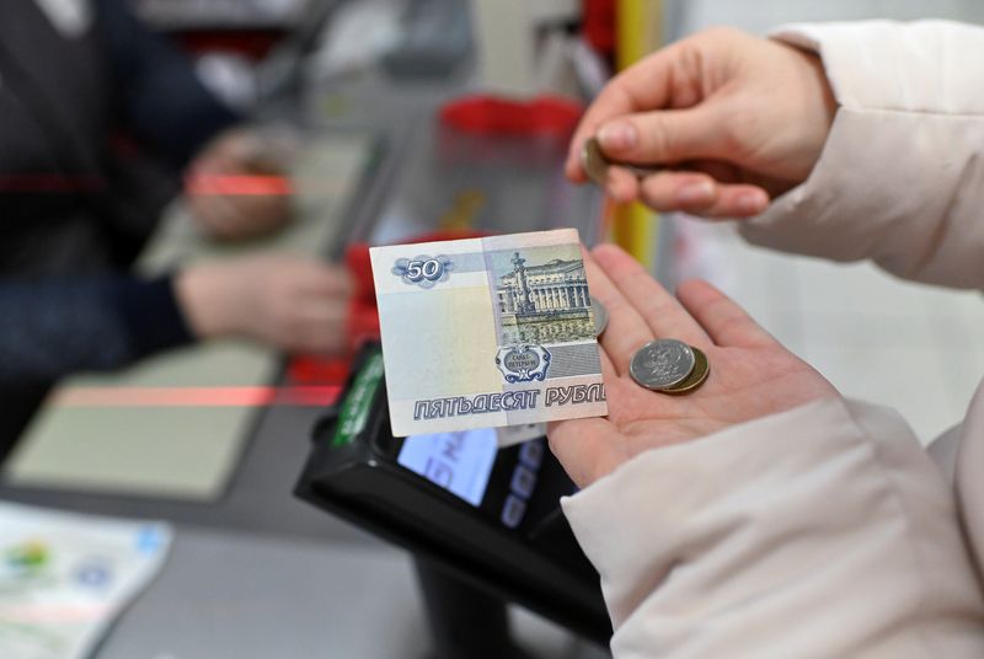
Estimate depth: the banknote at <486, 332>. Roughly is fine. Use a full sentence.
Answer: The distance between the camera and the banknote at <486, 332> comes out to 18 inches.
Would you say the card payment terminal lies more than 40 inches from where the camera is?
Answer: No
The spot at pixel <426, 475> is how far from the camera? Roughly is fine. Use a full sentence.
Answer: In camera coordinates, the spot at pixel <426, 475> has a depth of 19 inches.
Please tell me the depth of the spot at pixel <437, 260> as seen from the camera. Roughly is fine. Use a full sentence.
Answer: The spot at pixel <437, 260> lies at roughly 18 inches from the camera.
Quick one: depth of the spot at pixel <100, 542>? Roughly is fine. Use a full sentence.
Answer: The spot at pixel <100, 542> appears at a camera distance of 27 inches.
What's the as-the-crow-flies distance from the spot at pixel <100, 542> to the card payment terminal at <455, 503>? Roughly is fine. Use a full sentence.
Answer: In the real scene, the spot at pixel <100, 542> and the card payment terminal at <455, 503> are separated by 12 inches, point to point.
